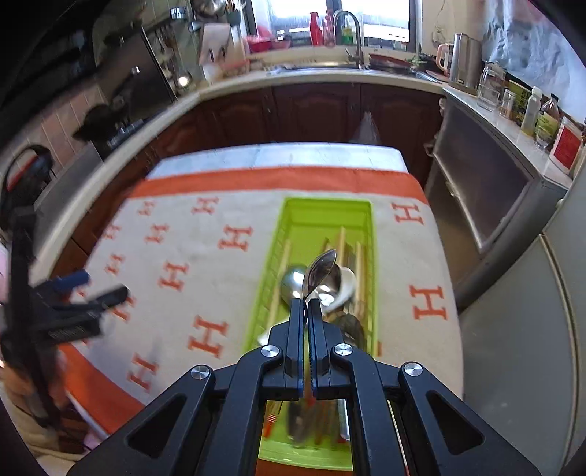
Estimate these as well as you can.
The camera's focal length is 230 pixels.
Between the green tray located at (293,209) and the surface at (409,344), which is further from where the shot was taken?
The green tray located at (293,209)
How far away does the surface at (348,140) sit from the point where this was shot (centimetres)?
92 cm
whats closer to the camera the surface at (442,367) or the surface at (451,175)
The surface at (442,367)
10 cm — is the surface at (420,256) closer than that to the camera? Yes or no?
No
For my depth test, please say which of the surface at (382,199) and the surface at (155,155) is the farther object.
The surface at (155,155)
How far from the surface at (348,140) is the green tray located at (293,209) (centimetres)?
79 cm
